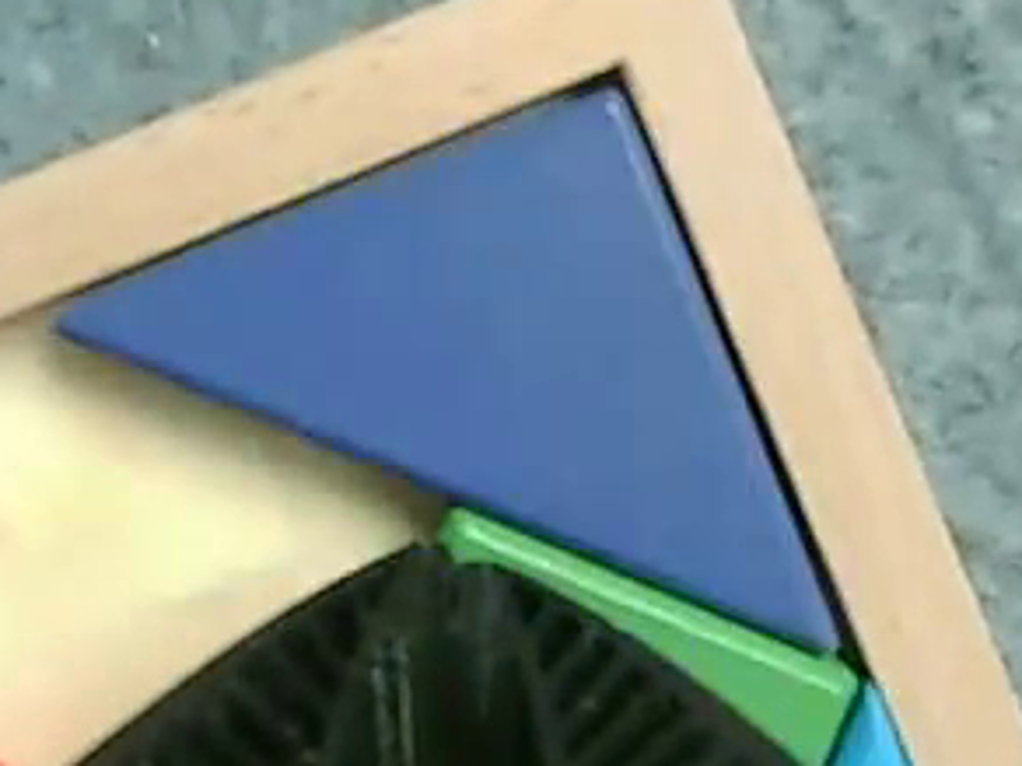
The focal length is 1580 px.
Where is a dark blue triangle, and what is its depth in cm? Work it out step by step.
Position in the image: (477, 316)
Endpoints: (442, 490), (609, 90)
Size in the image = √((609 − 442)² + (490 − 90)²) = 433 px
Actual size ≈ 3.4 cm
Distance from the camera = focal length × actual size ÷ size in the image = 1580 × 3.4 ÷ 433 = 12.4 cm
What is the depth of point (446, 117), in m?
0.122
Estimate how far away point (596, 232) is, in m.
0.122
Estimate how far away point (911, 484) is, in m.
0.125
